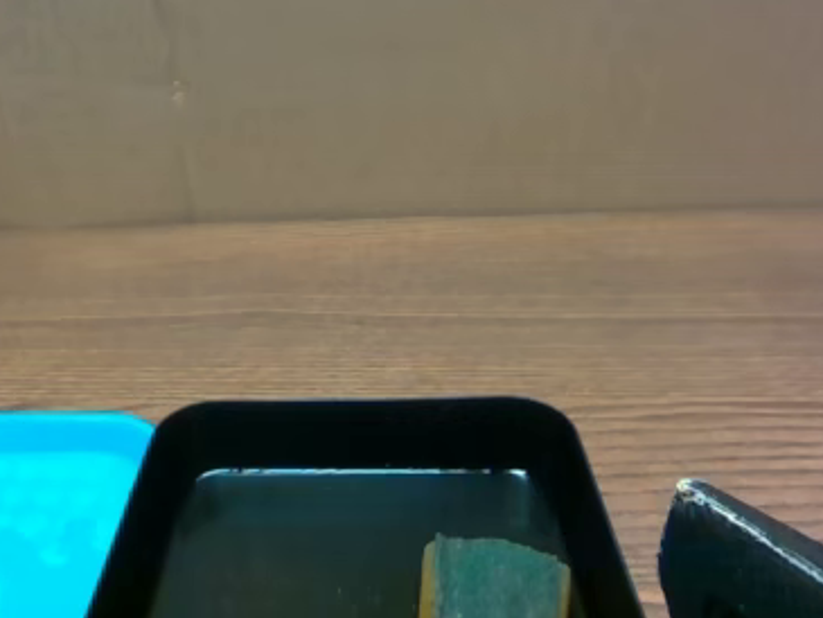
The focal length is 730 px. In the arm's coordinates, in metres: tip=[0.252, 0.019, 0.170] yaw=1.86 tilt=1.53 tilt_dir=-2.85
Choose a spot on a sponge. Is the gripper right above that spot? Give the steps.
Sponge: pixel (497, 603)
Going straight down, the gripper lands: below the picture
Error right in the picture ≈ 0.055 m
Error up in the picture ≈ 0.101 m
Picture right, in the arm's axes = (cos(yaw), sin(yaw)) = (cos(1.86), sin(1.86)) = (-0.285, 0.958)
Picture up, in the arm's axes = (-sin(yaw), cos(yaw)) = (-0.958, -0.285)
Move = error right × picture right + error up × picture up = 0.055 × (-0.285, 0.958) + 0.101 × (-0.958, -0.285) = (-0.112, 0.024) m
Goal = tip + move = (0.252, 0.019) + (-0.112, 0.024) = (0.140, 0.043) m
Distance to move = √((-0.112)² + 0.024²) = 0.115 m
Lined up (within 0.02 m)? 0.115 ≥ 0.02, so no
